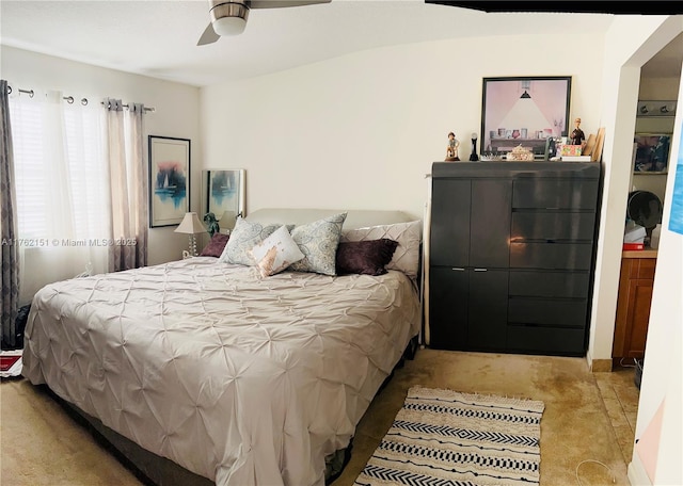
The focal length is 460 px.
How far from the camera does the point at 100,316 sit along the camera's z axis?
7.69 ft

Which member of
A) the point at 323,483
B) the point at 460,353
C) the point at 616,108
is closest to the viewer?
the point at 323,483

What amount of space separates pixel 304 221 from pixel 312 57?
148 centimetres

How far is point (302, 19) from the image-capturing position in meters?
3.14

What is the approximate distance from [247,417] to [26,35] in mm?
3376

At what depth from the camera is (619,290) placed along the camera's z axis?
10.5 feet

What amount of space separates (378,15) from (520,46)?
1289 mm

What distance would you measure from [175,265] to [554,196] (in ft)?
9.67

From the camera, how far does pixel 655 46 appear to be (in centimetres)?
254

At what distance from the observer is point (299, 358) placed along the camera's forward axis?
6.14 ft

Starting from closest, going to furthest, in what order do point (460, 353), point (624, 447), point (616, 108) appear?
1. point (624, 447)
2. point (616, 108)
3. point (460, 353)

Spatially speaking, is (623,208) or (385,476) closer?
(385,476)

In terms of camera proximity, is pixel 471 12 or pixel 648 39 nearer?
pixel 648 39

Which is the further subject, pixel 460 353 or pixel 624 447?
pixel 460 353

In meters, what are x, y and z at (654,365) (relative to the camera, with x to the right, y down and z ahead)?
(1.38, 0.54, 2.03)

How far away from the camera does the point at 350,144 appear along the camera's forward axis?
14.0 feet

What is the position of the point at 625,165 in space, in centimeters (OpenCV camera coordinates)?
(189, -51, 306)

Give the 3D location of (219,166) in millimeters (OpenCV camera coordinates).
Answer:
(-1353, -845, 5113)

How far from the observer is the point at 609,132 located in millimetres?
3170

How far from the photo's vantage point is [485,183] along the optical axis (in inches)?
137

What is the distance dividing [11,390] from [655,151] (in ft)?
16.1

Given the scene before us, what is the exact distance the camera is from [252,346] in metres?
1.88

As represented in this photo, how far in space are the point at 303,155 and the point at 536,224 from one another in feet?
7.37
